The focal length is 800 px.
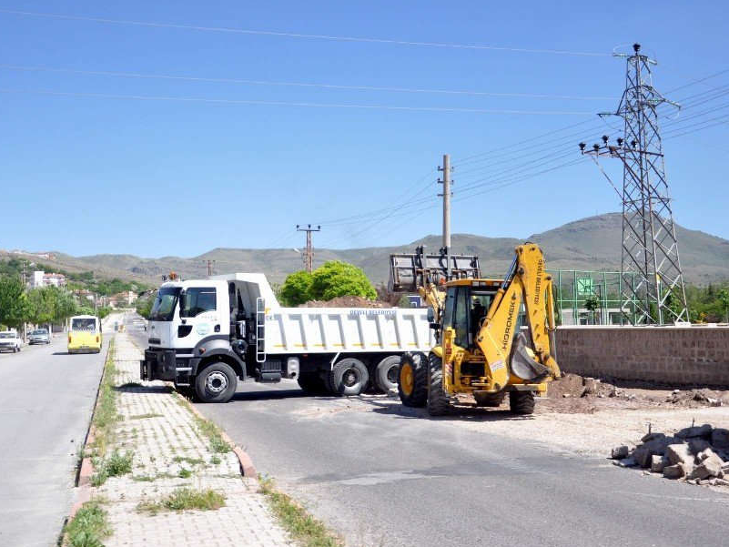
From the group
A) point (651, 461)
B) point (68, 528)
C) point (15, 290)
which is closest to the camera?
point (68, 528)

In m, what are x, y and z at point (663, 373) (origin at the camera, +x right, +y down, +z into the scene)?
(8.23, 2.75, 21.93)

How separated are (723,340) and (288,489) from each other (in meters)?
14.3

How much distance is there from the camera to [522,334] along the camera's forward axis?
1589 centimetres

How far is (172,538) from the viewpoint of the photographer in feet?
22.6

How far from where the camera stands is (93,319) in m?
53.1

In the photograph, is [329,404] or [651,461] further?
[329,404]

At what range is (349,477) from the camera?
1019cm

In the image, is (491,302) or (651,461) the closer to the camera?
(651,461)

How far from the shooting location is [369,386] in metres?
22.4

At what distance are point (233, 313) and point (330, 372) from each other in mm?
3057

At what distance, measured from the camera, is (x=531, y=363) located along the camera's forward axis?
1555 cm

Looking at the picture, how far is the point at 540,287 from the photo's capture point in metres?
15.8

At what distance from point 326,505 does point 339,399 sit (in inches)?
492

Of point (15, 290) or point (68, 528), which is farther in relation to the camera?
point (15, 290)

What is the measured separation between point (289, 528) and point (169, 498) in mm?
1664

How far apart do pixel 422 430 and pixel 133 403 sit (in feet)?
25.2

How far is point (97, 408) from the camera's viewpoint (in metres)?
17.1

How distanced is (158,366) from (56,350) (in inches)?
1651

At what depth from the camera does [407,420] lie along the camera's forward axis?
16.1m

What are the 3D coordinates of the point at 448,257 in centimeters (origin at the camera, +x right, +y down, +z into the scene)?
(275, -54, 2620)

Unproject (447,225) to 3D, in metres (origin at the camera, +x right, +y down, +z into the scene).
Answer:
(3.06, -1.78, 29.46)

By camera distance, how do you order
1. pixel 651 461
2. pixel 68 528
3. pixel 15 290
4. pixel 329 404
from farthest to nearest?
1. pixel 15 290
2. pixel 329 404
3. pixel 651 461
4. pixel 68 528
